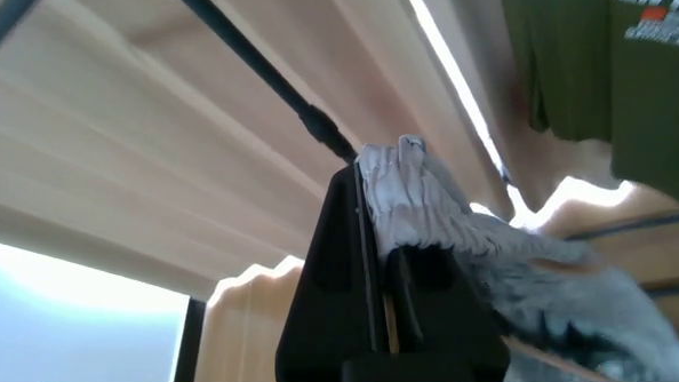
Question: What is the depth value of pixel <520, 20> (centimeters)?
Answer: 51.4 centimeters

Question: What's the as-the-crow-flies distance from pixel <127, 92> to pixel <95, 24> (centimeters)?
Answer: 12.6 centimeters

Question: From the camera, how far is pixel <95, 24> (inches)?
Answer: 20.1 inches

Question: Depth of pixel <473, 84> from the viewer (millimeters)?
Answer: 626 millimeters

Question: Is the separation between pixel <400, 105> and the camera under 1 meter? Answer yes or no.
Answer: yes

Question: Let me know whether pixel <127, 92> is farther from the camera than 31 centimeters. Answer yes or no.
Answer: yes

